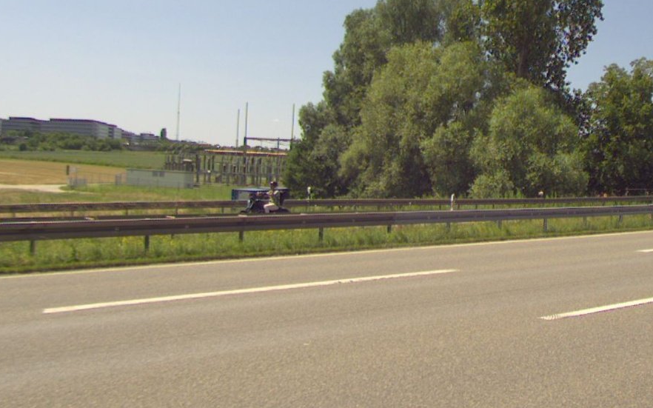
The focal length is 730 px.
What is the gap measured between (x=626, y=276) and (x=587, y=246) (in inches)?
216

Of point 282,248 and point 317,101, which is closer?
point 282,248

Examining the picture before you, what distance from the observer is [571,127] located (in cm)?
5056

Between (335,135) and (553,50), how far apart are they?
22.3 metres

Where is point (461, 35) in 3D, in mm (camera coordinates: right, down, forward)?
(12840, -15391, 68323)

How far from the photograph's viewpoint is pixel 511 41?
61.5m

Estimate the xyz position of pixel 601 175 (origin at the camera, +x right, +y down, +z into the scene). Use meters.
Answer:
(24.81, -2.45, 63.89)

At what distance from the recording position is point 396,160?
54.1 metres

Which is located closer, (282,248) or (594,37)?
(282,248)

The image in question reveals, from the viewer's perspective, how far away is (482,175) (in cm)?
4812

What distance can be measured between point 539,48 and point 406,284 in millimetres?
50837

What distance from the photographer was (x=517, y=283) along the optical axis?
10527 millimetres

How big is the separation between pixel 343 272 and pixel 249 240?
172 inches

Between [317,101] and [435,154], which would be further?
[317,101]

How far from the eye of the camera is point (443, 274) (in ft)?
38.7

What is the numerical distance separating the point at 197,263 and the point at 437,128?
3916 cm

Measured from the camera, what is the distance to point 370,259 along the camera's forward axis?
1415 centimetres

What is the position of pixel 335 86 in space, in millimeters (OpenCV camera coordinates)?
(1038, -11247, 73108)

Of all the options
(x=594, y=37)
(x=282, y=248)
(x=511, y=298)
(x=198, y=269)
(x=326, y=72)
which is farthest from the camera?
(x=326, y=72)

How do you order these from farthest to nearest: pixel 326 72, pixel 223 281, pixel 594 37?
pixel 326 72 → pixel 594 37 → pixel 223 281

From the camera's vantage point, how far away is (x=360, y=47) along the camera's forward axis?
63.5m

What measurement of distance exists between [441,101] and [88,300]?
45780 mm

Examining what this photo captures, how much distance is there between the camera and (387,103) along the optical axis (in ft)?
184
